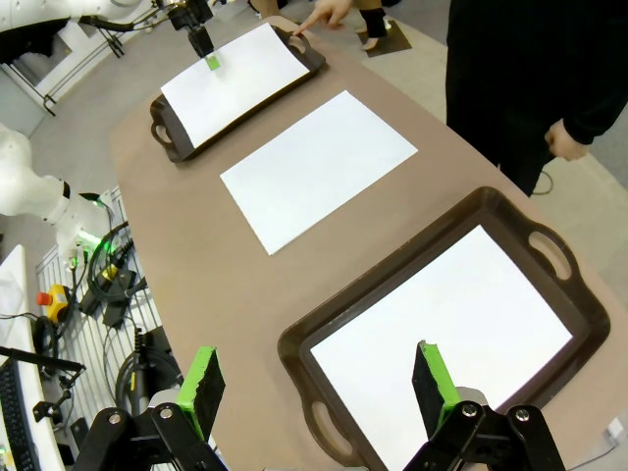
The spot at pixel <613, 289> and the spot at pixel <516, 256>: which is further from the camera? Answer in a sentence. Between the spot at pixel <613, 289> and the spot at pixel <516, 256>, the more distant from the lens is the spot at pixel <613, 289>.
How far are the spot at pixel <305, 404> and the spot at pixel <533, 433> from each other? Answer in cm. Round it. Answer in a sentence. The distance separating the spot at pixel <305, 404> and the spot at pixel <533, 433> is roughly 39 cm.
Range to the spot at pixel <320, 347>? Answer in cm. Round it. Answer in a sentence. The depth at the spot at pixel <320, 347> is 47 cm.
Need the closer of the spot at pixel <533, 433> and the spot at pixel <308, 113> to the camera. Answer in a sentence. Between the spot at pixel <533, 433> and the spot at pixel <308, 113>, the lens is nearest to the spot at pixel <533, 433>.
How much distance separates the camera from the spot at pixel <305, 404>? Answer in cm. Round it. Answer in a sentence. The distance from the camera to the spot at pixel <305, 404> comes out to 42 cm.
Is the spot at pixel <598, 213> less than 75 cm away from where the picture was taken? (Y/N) N.
